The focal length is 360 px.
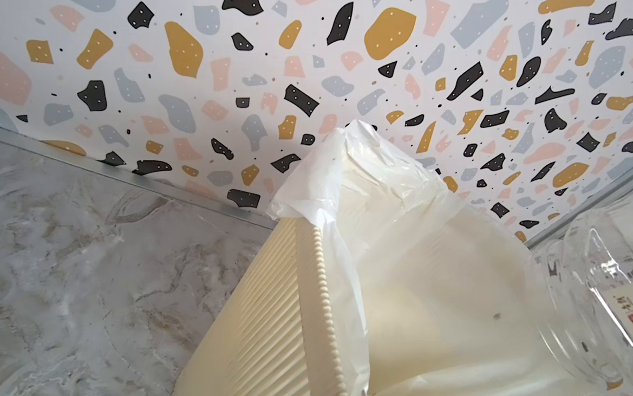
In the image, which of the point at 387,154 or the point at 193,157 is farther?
the point at 193,157

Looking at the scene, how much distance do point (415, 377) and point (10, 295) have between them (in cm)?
40.2

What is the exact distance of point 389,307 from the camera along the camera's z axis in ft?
1.21

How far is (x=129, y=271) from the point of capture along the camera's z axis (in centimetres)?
42.8

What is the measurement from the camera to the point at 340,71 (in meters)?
0.49

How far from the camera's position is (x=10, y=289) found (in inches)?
13.68

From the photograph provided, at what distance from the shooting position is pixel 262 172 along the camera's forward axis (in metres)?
0.58

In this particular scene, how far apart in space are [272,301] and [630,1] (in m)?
0.62

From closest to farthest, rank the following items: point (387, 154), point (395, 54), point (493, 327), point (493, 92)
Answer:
1. point (387, 154)
2. point (493, 327)
3. point (395, 54)
4. point (493, 92)

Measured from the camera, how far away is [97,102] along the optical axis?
438mm

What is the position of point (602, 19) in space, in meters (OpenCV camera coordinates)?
(0.390, -0.225, 0.520)

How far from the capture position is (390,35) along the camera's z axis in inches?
18.53

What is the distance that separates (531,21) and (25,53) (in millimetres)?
602

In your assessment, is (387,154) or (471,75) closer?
(387,154)

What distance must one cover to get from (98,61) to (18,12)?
2.85 inches

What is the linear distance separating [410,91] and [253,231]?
0.31 m

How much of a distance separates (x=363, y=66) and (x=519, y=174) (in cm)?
41.1

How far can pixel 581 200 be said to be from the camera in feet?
2.59

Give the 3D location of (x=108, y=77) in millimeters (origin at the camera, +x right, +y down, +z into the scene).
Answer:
(-235, -126, 421)

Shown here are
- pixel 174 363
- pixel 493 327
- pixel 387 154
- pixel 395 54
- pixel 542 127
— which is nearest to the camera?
pixel 387 154

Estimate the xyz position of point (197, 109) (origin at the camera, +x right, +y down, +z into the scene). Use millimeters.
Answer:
(-152, -104, 475)

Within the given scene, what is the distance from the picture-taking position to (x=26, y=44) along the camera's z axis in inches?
15.07

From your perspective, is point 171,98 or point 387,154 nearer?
point 387,154
